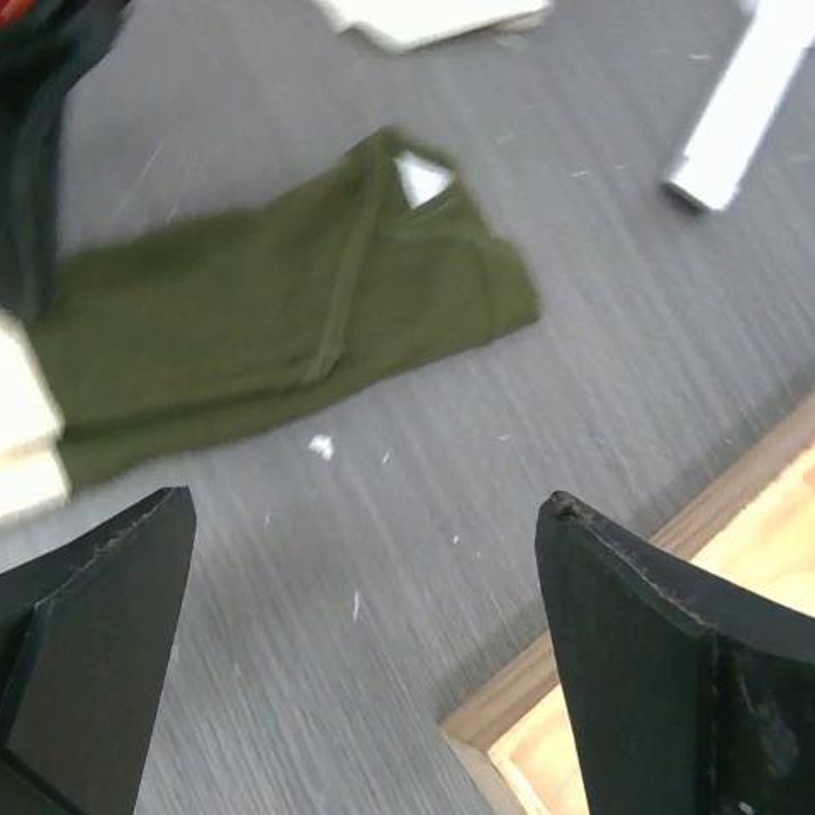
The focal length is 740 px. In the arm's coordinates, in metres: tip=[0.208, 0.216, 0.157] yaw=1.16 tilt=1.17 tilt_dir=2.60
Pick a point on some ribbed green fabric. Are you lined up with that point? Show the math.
Ribbed green fabric: pixel (224, 323)
Where the gripper would land if it went straight down: (250, 561)
Offset right in the image ≈ -0.016 m
Offset up in the image ≈ 0.090 m
Image right, in the arm's axes = (cos(yaw), sin(yaw)) = (cos(1.16), sin(1.16)) = (0.399, 0.917)
Image up, in the arm's axes = (-sin(yaw), cos(yaw)) = (-0.917, 0.399)
Move = offset right × image right + offset up × image up = -0.016 × (0.399, 0.917) + 0.090 × (-0.917, 0.399) = (-0.089, 0.021) m
Target = tip + move = (0.208, 0.216) + (-0.089, 0.021) = (0.119, 0.237) m
Distance to move = √((-0.089)² + 0.021²) = 0.091 m
Lined up (within 0.02 m)? 0.091 ≥ 0.02, so no
